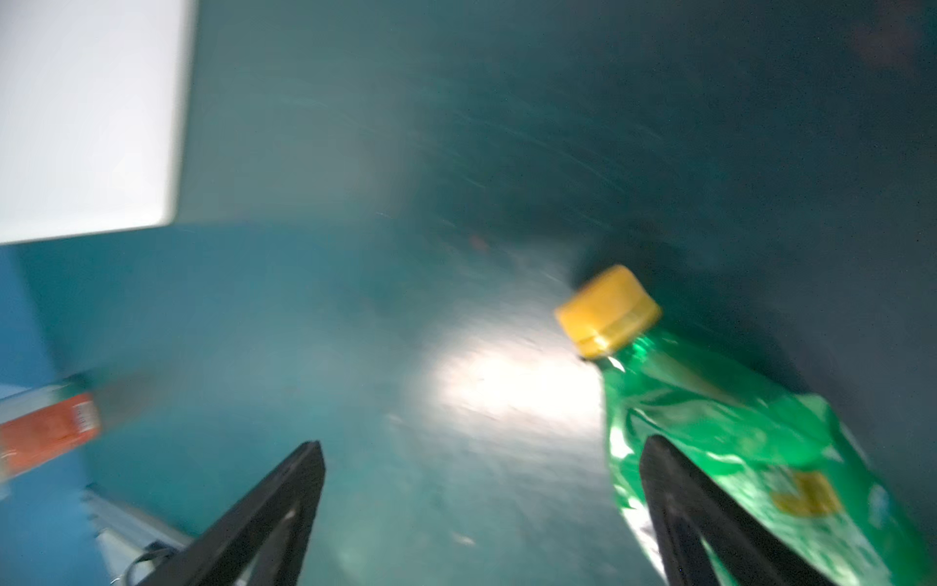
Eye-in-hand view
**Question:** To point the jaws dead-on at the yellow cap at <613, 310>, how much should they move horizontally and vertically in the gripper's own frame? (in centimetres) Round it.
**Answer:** right 5 centimetres and up 3 centimetres

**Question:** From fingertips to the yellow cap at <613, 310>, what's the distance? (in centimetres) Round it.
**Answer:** 7 centimetres

